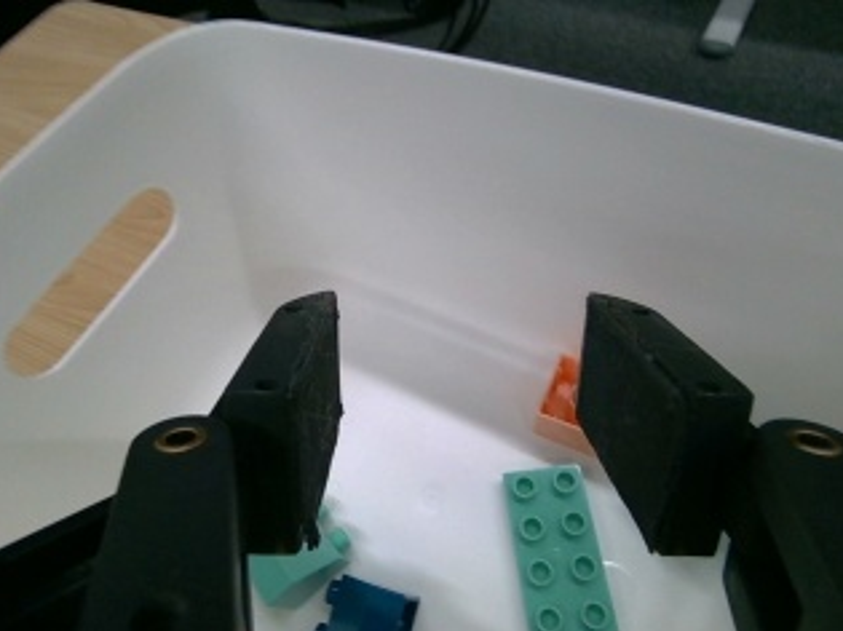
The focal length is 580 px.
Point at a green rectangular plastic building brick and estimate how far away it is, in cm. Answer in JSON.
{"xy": [571, 613], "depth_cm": 20.5}
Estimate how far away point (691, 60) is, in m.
1.285
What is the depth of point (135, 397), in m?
0.242
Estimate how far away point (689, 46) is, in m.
1.310
